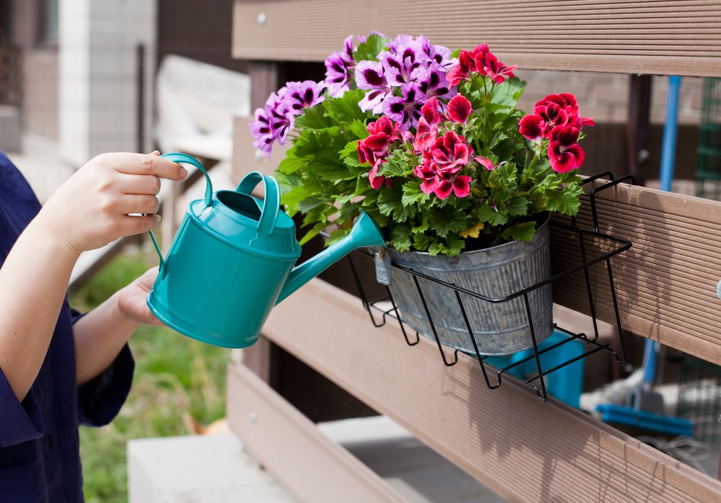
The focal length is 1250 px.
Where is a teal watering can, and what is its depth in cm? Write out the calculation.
Location: (238, 261)
Edge pixels: (149, 307), (365, 214)
Apparent size = √((365 - 149)² + (307 - 214)²) = 235 px
True size ≈ 27.9 cm
Distance from the camera = focal length · true size / apparent size = 1250 · 27.9 / 235 = 148.4 cm
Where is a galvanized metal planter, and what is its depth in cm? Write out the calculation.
Location: (483, 282)
Edge pixels: (393, 297), (550, 293)
Apparent size = √((550 - 393)² + (297 - 293)²) = 157 px
True size ≈ 18.5 cm
Distance from the camera = focal length · true size / apparent size = 1250 · 18.5 / 157 = 147.3 cm
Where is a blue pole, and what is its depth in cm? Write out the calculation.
Location: (667, 187)
Edge pixels: (647, 388), (673, 75)
Apparent size = √((673 - 647)² + (388 - 75)²) = 314 px
True size ≈ 64.4 cm
Distance from the camera = focal length · true size / apparent size = 1250 · 64.4 / 314 = 256.4 cm
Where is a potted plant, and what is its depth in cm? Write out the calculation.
Location: (435, 177)
Edge pixels: (325, 76), (551, 301)
Apparent size = √((551 - 325)² + (301 - 76)²) = 319 px
True size ≈ 36.8 cm
Distance from the camera = focal length · true size / apparent size = 1250 · 36.8 / 319 = 144.2 cm
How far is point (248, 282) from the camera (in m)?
1.475
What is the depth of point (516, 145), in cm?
144.7
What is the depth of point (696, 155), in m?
2.942
